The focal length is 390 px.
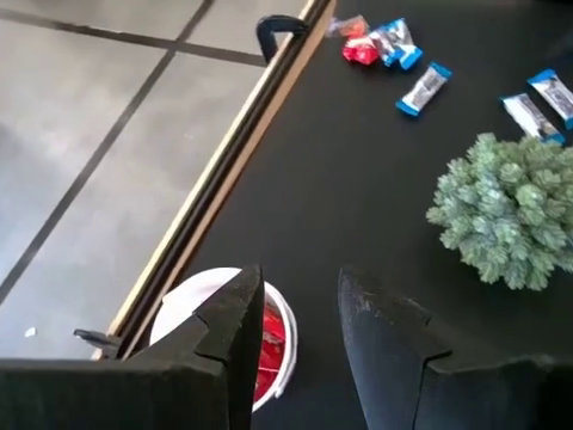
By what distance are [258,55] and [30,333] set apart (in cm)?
169.8

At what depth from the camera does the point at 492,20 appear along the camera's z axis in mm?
613

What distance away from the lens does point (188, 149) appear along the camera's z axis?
1.841m

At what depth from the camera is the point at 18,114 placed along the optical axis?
2.325 m

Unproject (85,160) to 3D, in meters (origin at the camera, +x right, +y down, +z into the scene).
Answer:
(-1.063, -0.287, 1.989)

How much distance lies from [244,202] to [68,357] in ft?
4.483

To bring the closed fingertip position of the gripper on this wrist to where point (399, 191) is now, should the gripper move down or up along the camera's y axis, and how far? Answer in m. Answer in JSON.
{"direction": "up", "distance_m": 0.051}

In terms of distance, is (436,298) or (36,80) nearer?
(436,298)

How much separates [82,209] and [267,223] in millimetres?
1610

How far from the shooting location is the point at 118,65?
2.288 m

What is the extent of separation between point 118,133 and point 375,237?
1879 millimetres

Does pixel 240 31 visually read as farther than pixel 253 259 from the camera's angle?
Yes

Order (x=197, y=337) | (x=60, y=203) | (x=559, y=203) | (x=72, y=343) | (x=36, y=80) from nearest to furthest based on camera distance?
(x=197, y=337) → (x=559, y=203) → (x=72, y=343) → (x=60, y=203) → (x=36, y=80)

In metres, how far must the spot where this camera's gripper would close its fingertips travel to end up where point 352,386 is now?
0.376

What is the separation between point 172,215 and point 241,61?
91.9 centimetres

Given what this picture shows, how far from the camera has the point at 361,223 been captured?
52.1 centimetres

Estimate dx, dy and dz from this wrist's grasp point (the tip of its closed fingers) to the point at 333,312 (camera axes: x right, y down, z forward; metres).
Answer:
(0.052, 0.100, 0.369)

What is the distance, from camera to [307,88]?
0.648 meters

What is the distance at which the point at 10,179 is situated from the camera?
2068mm

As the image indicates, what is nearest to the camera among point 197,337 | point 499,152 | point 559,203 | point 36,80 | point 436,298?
point 197,337

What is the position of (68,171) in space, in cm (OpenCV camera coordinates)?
(-115.0, -23.0, 198.1)

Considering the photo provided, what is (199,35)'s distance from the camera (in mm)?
2219

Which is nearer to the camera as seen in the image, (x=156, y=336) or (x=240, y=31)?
(x=156, y=336)

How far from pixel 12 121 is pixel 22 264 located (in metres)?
1.069

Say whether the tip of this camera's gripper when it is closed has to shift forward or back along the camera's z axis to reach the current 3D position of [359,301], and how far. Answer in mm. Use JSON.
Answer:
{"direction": "back", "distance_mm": 23}

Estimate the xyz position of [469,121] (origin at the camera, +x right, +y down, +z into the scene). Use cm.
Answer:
(25.5, -13.1, 54.8)

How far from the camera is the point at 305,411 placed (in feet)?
1.428
